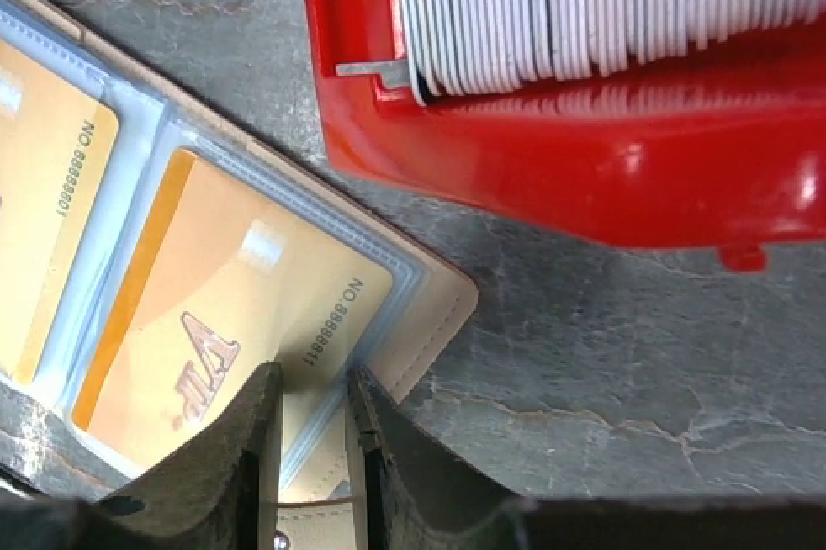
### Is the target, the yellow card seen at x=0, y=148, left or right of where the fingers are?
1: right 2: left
2: left

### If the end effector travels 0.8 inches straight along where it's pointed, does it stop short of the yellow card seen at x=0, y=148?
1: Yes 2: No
1: Yes

